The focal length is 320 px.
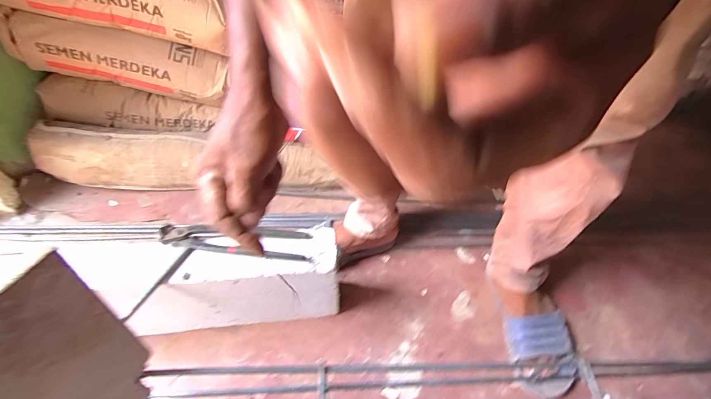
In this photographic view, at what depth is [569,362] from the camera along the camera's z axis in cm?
55.8

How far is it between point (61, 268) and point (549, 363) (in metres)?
0.677

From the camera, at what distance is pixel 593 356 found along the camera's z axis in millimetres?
594

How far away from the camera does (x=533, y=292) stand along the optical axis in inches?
23.38

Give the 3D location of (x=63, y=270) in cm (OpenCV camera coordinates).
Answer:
(-21.4, 5.2, 23.5)

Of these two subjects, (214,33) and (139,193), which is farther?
(139,193)

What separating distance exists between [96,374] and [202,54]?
31.42 inches

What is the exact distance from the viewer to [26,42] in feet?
2.581

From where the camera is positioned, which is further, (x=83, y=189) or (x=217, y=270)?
(x=83, y=189)

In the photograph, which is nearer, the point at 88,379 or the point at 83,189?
the point at 88,379

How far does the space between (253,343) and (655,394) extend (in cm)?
71.8

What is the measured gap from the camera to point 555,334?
1.871 ft

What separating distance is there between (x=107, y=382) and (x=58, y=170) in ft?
2.558

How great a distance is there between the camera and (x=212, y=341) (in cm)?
60.5

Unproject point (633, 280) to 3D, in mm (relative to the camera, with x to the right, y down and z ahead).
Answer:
(629, 185, 724)

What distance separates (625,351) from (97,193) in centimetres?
127.6

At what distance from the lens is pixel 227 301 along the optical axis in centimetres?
53.1

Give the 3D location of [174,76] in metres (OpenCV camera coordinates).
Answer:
(-0.478, -0.327, 0.846)

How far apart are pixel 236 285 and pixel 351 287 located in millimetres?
261

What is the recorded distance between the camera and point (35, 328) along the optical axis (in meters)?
0.227

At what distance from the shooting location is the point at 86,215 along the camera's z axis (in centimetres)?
82.3

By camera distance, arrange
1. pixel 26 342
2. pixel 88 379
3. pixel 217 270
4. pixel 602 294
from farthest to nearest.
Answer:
pixel 602 294
pixel 217 270
pixel 88 379
pixel 26 342

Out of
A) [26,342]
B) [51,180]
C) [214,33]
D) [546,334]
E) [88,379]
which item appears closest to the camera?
[26,342]
